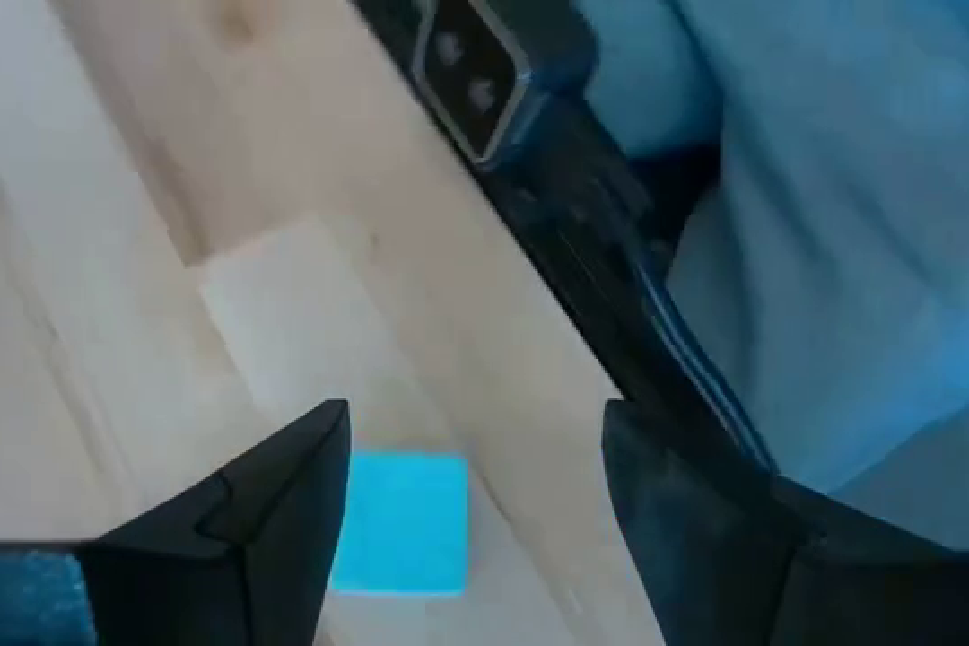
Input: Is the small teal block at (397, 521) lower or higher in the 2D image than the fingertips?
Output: lower
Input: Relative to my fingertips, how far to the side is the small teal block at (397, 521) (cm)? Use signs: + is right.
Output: -1.7
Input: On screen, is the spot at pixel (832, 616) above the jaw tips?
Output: no
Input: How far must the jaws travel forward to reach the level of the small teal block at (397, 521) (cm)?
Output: 0.9
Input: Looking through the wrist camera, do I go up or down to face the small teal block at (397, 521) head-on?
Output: down
